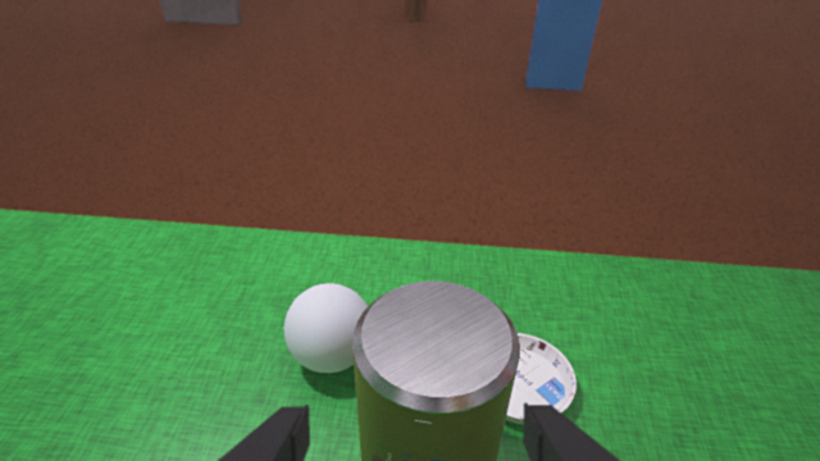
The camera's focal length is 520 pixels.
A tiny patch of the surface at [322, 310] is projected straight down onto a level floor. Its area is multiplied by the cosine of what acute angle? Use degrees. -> 20
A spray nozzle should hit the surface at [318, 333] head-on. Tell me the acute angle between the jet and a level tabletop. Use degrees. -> 40
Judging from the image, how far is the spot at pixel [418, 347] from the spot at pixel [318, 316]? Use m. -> 0.107
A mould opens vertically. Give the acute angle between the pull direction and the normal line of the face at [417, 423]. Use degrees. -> 90
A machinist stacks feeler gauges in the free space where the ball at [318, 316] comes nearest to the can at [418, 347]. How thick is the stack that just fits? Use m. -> 0.033
